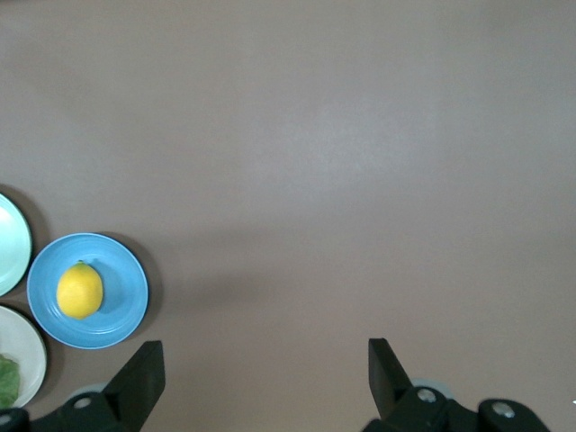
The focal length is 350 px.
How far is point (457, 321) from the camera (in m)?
0.61
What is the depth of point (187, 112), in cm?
57.3
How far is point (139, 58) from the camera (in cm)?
56.3
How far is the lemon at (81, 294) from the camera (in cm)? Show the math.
True size ≈ 7.7 cm
Edge pixels: (62, 275), (97, 310)
Apparent size = √((97 - 62)² + (310 - 275)²) = 49 px
Distance from the camera = focal length · true size / apparent size = 350 · 7.7 / 49 = 55.0 cm
